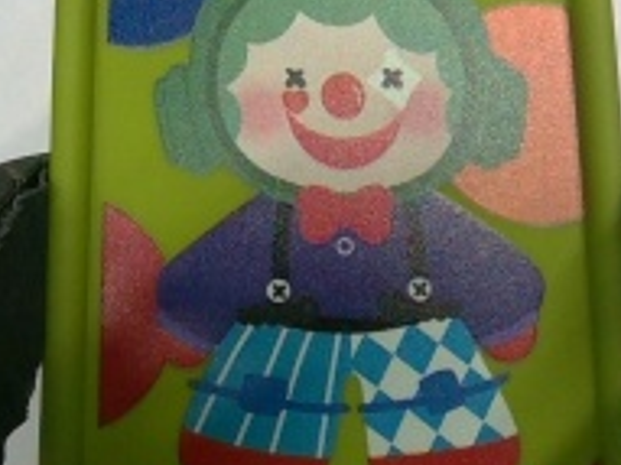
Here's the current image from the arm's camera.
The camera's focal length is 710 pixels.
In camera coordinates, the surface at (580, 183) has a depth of 81 mm.
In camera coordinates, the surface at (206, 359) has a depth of 77 mm.
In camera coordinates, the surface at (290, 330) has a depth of 77 mm.
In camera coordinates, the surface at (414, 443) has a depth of 78 mm.
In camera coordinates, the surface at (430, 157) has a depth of 80 mm.
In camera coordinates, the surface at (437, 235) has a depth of 79 mm.
